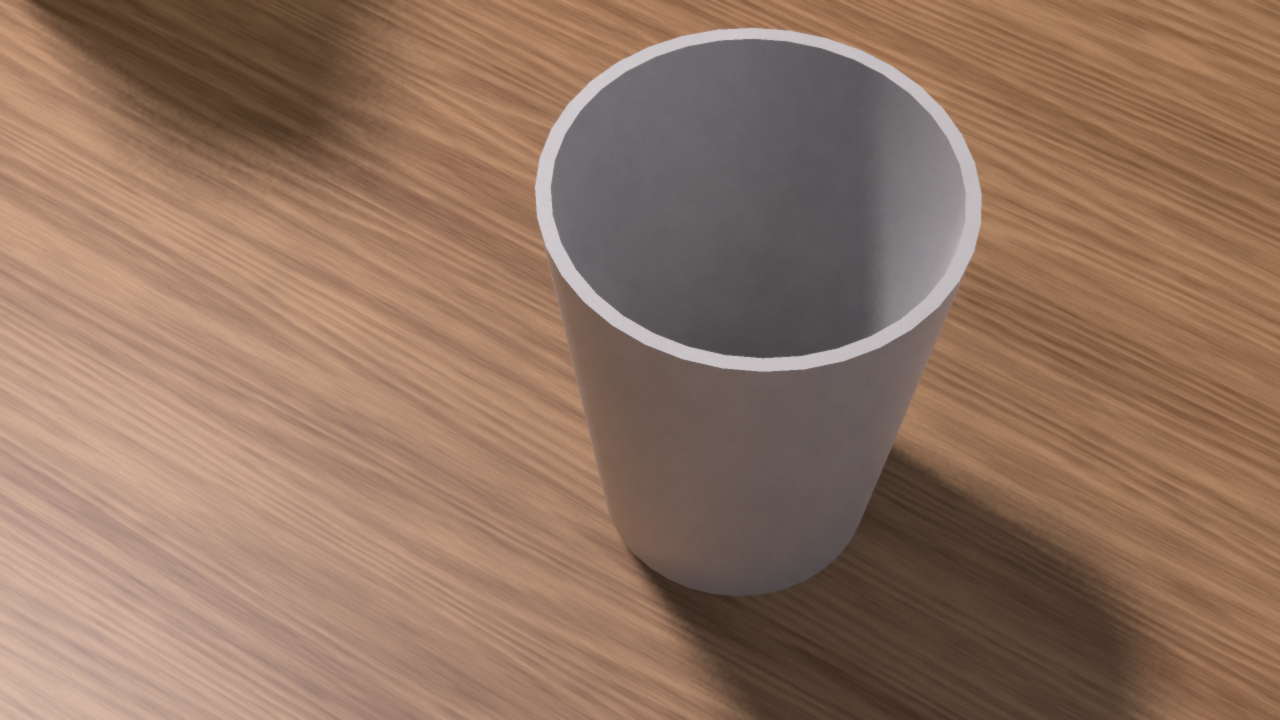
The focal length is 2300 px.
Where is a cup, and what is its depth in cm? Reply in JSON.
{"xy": [754, 258], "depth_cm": 51.0}
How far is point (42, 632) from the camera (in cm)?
50.1
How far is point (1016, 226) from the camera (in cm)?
57.1
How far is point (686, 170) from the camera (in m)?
0.488
